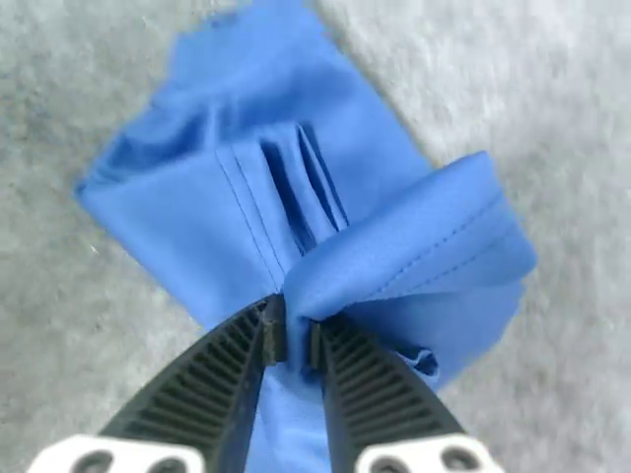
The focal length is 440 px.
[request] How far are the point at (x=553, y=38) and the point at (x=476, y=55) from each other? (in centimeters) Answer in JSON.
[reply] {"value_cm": 3.5}
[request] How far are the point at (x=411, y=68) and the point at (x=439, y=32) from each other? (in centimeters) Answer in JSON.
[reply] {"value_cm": 1.9}
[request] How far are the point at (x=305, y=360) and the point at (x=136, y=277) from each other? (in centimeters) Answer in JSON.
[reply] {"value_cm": 11.4}
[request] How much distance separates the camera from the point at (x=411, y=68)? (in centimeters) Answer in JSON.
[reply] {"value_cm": 19.5}
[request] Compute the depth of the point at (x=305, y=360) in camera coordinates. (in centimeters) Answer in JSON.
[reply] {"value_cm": 12.9}
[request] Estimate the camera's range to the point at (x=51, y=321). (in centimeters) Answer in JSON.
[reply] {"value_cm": 20.8}
